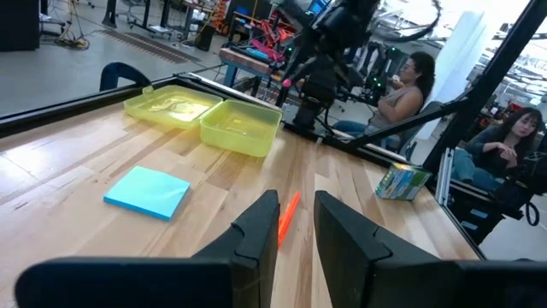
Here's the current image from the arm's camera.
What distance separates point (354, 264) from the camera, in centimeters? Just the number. 6.7
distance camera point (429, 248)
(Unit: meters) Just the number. 0.458
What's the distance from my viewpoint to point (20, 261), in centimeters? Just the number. 21.9
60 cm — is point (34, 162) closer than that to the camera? Yes
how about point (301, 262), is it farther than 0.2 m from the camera Yes
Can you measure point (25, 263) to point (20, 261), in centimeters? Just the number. 0.5
